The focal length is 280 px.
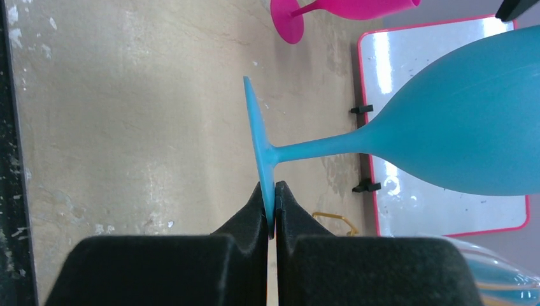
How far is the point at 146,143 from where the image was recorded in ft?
0.786

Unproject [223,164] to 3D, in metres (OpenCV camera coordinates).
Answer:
(-0.057, 0.008, 0.303)

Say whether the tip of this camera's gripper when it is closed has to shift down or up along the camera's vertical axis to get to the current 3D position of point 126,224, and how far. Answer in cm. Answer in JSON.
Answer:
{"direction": "down", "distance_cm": 3.9}

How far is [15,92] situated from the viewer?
0.579 feet

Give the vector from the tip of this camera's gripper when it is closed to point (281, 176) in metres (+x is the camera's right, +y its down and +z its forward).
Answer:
(0.010, 0.010, 0.229)

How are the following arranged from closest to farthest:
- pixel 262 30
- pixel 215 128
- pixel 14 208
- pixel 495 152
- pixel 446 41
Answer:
pixel 495 152, pixel 14 208, pixel 215 128, pixel 262 30, pixel 446 41

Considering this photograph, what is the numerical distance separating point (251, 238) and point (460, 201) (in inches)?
23.56

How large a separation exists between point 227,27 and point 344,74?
0.939ft

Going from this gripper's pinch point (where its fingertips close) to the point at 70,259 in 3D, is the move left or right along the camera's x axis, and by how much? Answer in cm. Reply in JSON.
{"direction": "left", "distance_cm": 2.3}

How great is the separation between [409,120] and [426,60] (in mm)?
493

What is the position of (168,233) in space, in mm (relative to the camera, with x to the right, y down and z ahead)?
(-98, 70, 253)

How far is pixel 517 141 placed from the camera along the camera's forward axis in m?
0.106

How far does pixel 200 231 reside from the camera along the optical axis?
28.0cm

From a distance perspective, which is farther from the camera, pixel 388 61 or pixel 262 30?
pixel 388 61

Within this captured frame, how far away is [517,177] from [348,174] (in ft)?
1.377

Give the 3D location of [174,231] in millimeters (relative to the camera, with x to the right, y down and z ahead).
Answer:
(-95, 69, 258)

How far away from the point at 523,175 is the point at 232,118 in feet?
0.843

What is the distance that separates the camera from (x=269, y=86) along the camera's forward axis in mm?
361

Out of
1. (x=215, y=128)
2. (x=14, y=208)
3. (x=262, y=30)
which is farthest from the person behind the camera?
(x=262, y=30)

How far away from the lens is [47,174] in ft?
0.616

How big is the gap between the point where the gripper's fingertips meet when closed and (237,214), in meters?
0.054

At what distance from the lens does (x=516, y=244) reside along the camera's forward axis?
566 mm

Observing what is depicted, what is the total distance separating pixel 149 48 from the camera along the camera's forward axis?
9.55 inches

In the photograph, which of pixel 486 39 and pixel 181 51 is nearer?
pixel 486 39

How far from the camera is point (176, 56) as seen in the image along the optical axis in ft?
0.861

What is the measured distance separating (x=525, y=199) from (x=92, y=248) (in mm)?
720
